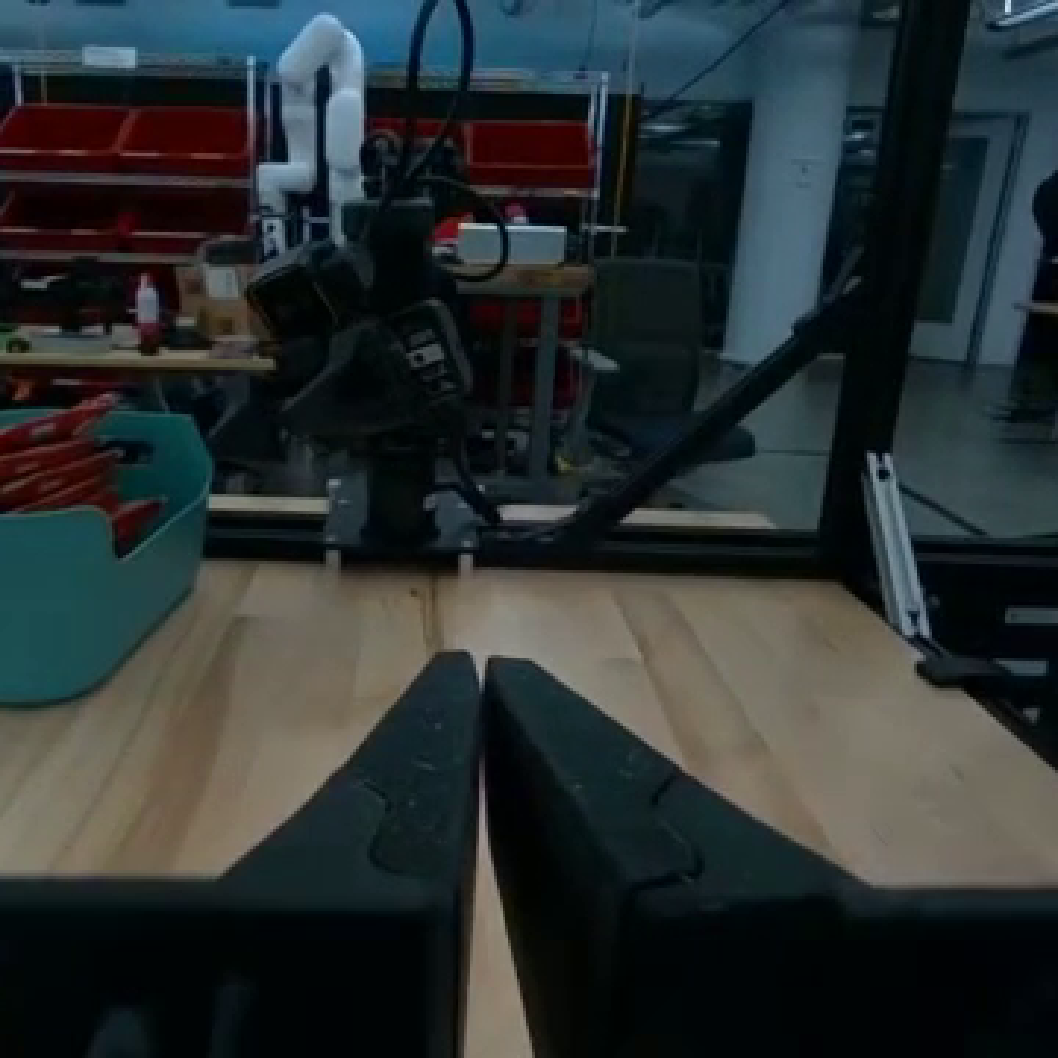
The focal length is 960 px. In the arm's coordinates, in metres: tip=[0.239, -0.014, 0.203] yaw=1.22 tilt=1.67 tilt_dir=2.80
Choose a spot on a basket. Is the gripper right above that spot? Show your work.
Basket: pixel (4, 542)
Going straight down, the gripper lands: below the image
Offset right in the image ≈ -0.215 m
Offset up in the image ≈ 0.366 m
Image right, in the arm's axes = (cos(yaw), sin(yaw)) = (cos(1.22), sin(1.22)) = (0.344, 0.939)
Image up, in the arm's axes = (-sin(yaw), cos(yaw)) = (-0.939, 0.344)
Move = offset right × image right + offset up × image up = -0.215 × (0.344, 0.939) + 0.366 × (-0.939, 0.344) = (-0.418, -0.076) m
New position = tip + move = (0.239, -0.014) + (-0.418, -0.076) = (-0.179, -0.090) m
Length of the move = √((-0.418)² + (-0.076)²) = 0.425 m
Lined up (within 0.02 m)? 0.425 ≥ 0.02, so no
